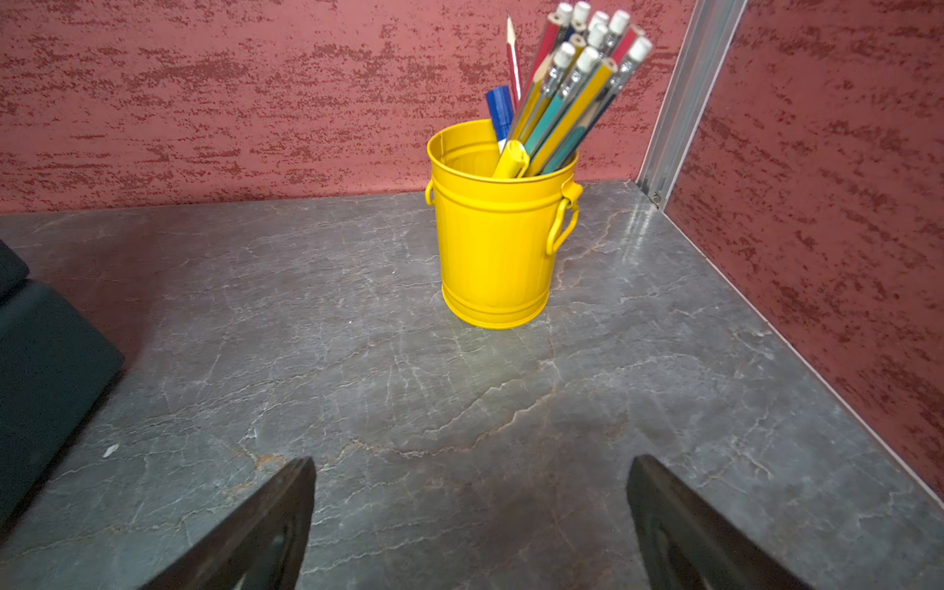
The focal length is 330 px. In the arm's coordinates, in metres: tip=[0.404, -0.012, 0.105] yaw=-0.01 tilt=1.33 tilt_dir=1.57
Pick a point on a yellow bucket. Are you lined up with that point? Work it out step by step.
Yellow bucket: at (499, 218)
Going straight down, the gripper lands at: (474, 567)
Error right in the image ≈ 0.018 m
Error up in the image ≈ 0.133 m
Image right, in the arm's axes = (cos(yaw), sin(yaw)) = (cos(-0.01), sin(-0.01)) = (1.000, -0.010)
Image up, in the arm's axes = (-sin(yaw), cos(yaw)) = (0.010, 1.000)
Move = error right · image right + error up · image up = 0.018 · (1.000, -0.010) + 0.133 · (0.010, 1.000) = (0.019, 0.133) m
Goal = tip + move = (0.404, -0.012) + (0.019, 0.133) = (0.423, 0.121) m
Distance to move = √(0.019² + 0.133²) = 0.134 m
Lined up (within 0.02 m)? 0.134 ≥ 0.02, so no
